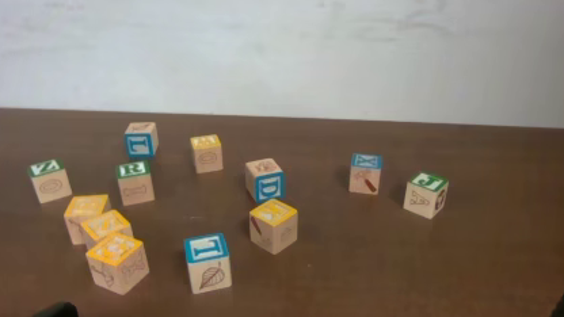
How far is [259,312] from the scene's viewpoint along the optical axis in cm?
31.7

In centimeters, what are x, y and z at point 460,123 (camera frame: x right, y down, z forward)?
(25.1, -4.9, 61.1)

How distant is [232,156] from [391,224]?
21.2cm

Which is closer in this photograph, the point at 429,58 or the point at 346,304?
the point at 346,304

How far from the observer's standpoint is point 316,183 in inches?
18.60

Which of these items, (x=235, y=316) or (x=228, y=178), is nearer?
(x=235, y=316)

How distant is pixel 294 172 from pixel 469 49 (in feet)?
0.934

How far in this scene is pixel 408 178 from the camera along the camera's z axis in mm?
483

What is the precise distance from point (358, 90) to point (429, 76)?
95 millimetres

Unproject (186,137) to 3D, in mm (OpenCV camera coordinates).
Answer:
(-124, -27, 578)

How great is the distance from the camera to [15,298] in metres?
0.331

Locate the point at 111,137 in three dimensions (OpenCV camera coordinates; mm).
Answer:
(-220, -27, 579)

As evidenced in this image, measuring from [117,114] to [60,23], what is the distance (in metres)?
0.138

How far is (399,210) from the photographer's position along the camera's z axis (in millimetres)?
427

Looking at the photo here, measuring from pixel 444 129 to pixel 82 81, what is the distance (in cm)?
51.4

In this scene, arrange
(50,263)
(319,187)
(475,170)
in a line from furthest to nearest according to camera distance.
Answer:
(475,170), (319,187), (50,263)

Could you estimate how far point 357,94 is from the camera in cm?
60.7

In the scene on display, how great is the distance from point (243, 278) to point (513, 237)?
24.5cm

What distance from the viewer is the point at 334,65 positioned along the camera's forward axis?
0.591 m

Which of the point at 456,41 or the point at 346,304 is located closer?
the point at 346,304

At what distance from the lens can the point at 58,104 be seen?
659 millimetres

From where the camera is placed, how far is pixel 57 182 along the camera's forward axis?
44.8 centimetres

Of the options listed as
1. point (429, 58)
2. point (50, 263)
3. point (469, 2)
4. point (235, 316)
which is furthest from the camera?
point (429, 58)
